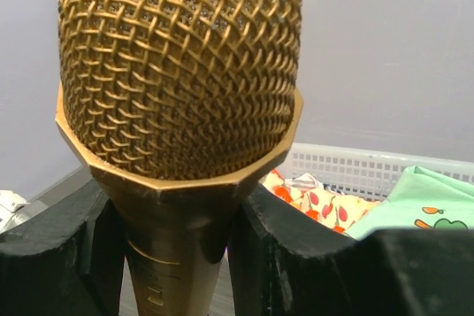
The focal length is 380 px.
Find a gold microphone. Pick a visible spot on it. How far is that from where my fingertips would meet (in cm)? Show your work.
Where the fingertips would meet: at (176, 169), depth ≈ 14.9 cm
Gold microphone: at (179, 104), depth ≈ 6.5 cm
Ahead = object depth - fingertip depth = 6.5 - 14.9 = -8.4 cm
Right of the fingertips ≈ 0.2 cm
Down from the fingertips ≈ -2.1 cm
Distance = sqrt(ahead^2 + right^2 + down^2) = sqrt((-8.4)^2 + 0.2^2 + (-2.1)^2) = 8.7 cm
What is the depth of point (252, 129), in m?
0.071
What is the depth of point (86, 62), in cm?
6.5
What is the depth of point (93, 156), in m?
0.074
